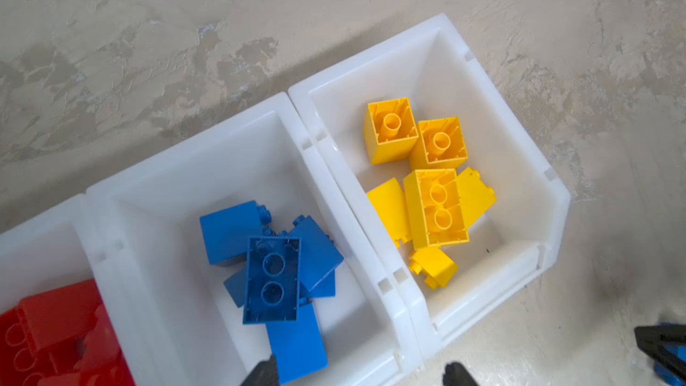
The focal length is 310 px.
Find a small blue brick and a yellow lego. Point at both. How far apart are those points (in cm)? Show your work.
Small blue brick: pixel (295, 338), depth ≈ 20.0 cm
Yellow lego: pixel (431, 191), depth ≈ 21.8 cm
Offset across the image ≈ 12.7 cm
Depth offset = 21.8 - 20.0 = 1.8 cm
Distance = sqrt(offset across the image^2 + depth offset^2) = sqrt(12.7^2 + 1.8^2) = 12.8 cm
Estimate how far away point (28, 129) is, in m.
0.246
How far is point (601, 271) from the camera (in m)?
0.260
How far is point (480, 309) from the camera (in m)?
0.207
